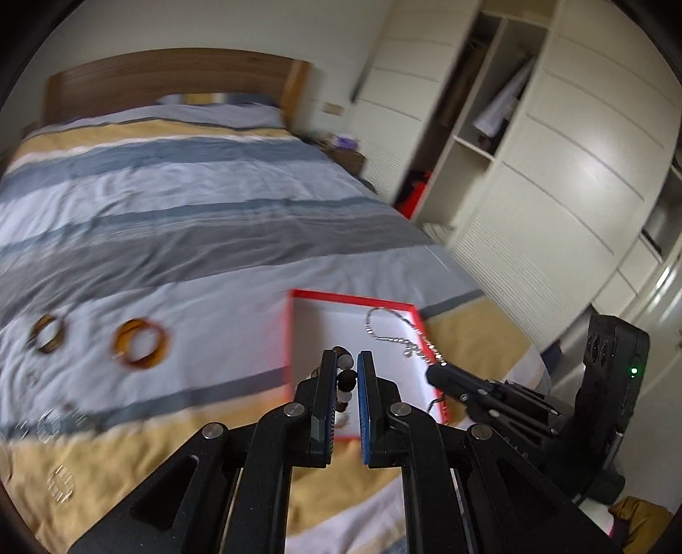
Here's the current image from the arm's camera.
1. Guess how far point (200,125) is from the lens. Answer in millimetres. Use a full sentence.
In this image, the depth of point (200,125) is roughly 974 millimetres.
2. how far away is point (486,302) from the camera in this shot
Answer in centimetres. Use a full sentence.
Point (486,302) appears at a camera distance of 58.3 centimetres.
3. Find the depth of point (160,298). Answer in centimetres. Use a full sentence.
The distance from the camera to point (160,298) is 31.4 centimetres.
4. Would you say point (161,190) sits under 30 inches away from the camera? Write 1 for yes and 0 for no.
1
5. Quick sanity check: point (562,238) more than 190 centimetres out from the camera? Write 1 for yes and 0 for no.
0
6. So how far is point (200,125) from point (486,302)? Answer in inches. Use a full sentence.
From point (200,125) to point (486,302) it is 56.2 inches.
